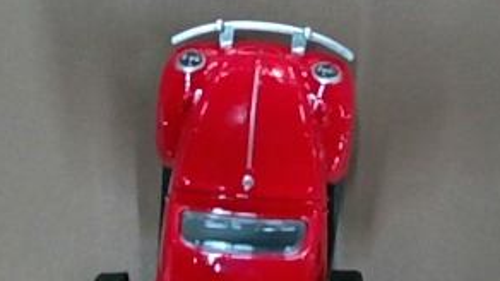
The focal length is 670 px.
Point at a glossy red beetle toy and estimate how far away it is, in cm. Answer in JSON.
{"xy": [255, 112], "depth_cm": 13.9}
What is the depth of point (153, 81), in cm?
16.5
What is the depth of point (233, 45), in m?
0.15
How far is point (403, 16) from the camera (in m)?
0.16
